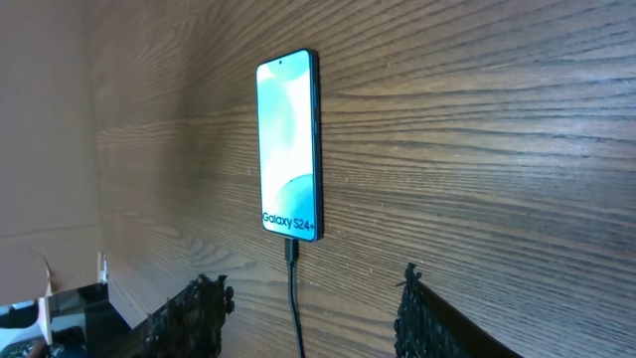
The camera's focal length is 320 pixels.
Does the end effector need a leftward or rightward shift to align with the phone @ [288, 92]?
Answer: Left
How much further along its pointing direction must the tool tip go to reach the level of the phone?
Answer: 207mm
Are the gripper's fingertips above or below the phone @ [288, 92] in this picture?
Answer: Below
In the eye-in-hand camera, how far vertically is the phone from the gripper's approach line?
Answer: Up by 23mm
